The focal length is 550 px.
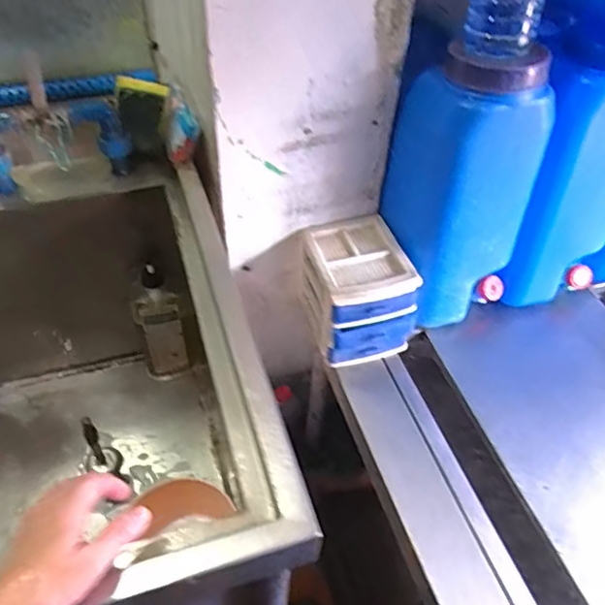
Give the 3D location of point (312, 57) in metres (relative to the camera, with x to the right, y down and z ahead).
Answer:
(0.013, -0.303, 0.684)

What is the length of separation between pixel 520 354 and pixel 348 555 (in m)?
0.587

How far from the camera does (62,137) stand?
0.786 metres

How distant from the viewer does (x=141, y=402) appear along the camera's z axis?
1.026 metres

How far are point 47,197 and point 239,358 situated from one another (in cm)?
46.7

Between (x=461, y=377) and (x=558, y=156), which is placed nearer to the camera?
(x=558, y=156)

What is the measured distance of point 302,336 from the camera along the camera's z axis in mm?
1131

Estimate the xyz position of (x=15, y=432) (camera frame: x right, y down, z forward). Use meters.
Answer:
(-0.511, 0.233, 0.987)

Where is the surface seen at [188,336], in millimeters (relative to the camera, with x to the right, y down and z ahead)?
(-225, 68, 1093)

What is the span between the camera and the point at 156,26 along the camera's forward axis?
0.848 meters

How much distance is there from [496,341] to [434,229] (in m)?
0.291

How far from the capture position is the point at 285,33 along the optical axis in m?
0.650

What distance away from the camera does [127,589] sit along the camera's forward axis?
42.7cm

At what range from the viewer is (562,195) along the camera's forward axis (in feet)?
2.652

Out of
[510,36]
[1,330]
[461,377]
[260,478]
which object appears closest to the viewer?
[260,478]

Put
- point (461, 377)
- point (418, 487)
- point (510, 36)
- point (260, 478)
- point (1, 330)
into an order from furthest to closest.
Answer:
point (1, 330)
point (461, 377)
point (418, 487)
point (510, 36)
point (260, 478)

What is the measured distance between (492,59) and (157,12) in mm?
491

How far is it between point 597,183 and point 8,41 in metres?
0.896

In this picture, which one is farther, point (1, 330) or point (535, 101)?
point (1, 330)

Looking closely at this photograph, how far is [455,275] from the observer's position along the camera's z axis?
2.795 feet

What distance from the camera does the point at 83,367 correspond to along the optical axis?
109.0cm

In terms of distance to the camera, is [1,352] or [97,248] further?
[1,352]

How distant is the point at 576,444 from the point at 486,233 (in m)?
0.340
